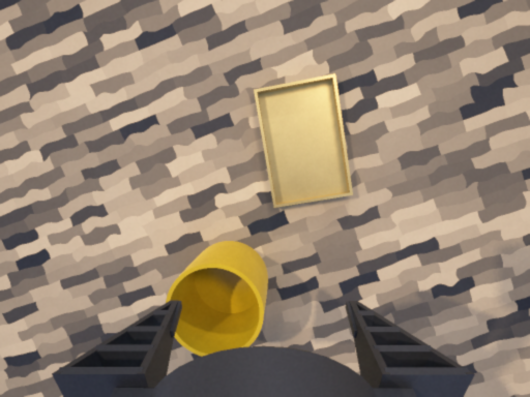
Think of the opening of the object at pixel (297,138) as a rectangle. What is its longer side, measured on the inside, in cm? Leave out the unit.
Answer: 8.9
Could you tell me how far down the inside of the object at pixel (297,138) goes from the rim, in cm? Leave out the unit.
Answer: 1.1
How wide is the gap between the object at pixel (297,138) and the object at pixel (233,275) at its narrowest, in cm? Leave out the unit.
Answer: 4.1
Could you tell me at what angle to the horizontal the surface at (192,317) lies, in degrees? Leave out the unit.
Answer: 90
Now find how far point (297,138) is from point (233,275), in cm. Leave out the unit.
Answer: 12.7
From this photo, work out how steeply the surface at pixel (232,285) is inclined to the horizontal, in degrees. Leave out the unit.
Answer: 0
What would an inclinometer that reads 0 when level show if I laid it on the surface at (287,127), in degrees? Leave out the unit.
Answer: 0
